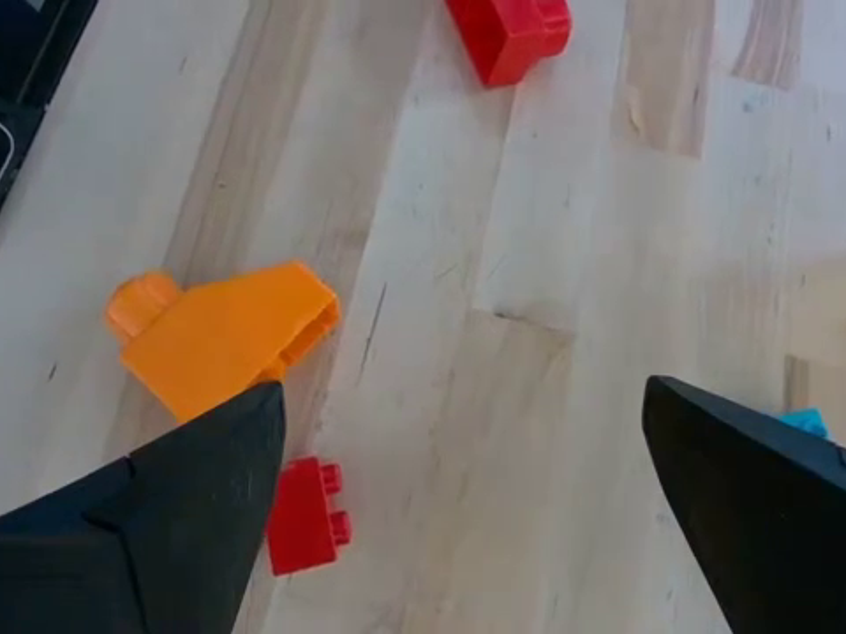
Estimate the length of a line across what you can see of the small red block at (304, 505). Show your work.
Actual span ≈ 3.2 cm
Endpoints: (296, 460), (315, 566)
Span in pixels = √((315 − 296)² + (566 − 460)²) = 108 px
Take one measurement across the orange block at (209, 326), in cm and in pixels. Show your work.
Actual span ≈ 6.8 cm
Endpoints: (124, 365), (318, 278)
Span in pixels = √((318 − 124)² + (365 − 278)²) = 213 px
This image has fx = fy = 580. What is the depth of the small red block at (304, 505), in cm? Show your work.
Distance = focal length × actual span ÷ span in pixels = 580 × 3.2 ÷ 108 = 17.2 cm
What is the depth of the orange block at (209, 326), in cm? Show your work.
Distance = focal length × actual span ÷ span in pixels = 580 × 6.8 ÷ 213 = 18.5 cm
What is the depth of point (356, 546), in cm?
20.3
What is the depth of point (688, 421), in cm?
9.1
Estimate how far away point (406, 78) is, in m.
0.254
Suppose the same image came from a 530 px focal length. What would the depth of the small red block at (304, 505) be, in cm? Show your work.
Distance = focal length × actual span ÷ span in pixels = 530 × 3.2 ÷ 108 = 15.7 cm
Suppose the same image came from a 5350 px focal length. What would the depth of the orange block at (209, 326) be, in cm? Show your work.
Distance = focal length × actual span ÷ span in pixels = 5350 × 6.8 ÷ 213 = 170.8 cm
